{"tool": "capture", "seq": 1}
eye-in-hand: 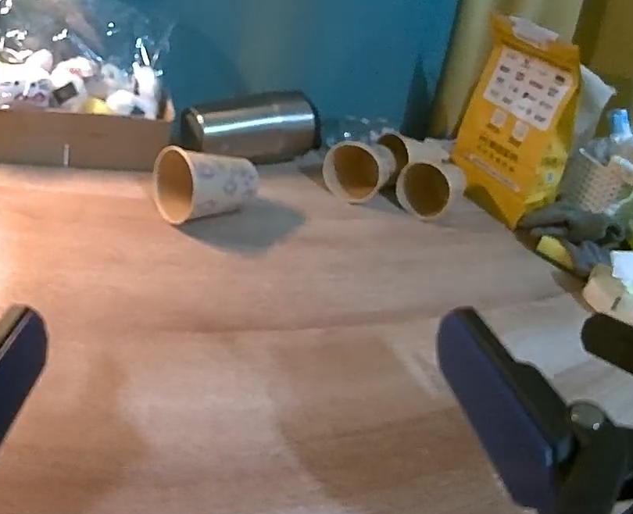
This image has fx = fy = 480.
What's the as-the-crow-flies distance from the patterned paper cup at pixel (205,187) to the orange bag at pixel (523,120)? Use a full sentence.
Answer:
Measured point to point, the patterned paper cup at pixel (205,187) and the orange bag at pixel (523,120) are 0.429 m apart.
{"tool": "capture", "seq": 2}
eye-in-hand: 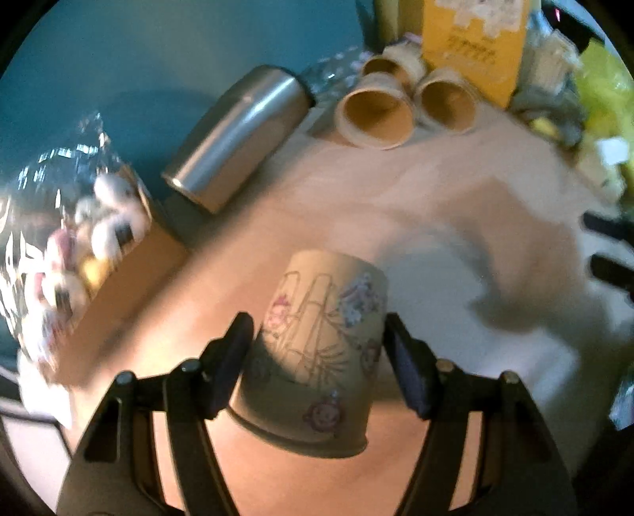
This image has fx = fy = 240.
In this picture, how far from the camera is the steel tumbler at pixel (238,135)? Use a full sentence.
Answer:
From where the picture was taken, the steel tumbler at pixel (238,135) is about 0.184 m away.
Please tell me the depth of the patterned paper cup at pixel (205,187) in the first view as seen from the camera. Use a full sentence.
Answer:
The distance between the lens and the patterned paper cup at pixel (205,187) in the first view is 0.410 m.
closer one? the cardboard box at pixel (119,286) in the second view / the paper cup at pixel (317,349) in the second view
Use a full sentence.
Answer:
Between the cardboard box at pixel (119,286) in the second view and the paper cup at pixel (317,349) in the second view, the one more in the foreground is the paper cup.
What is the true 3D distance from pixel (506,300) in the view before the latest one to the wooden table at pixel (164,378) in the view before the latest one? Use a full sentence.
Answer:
The distance from pixel (506,300) in the view before the latest one to the wooden table at pixel (164,378) in the view before the latest one is 0.355 m.
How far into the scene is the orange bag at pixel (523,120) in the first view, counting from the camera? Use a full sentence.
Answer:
Seen from the camera, the orange bag at pixel (523,120) in the first view lies at a depth of 0.579 m.
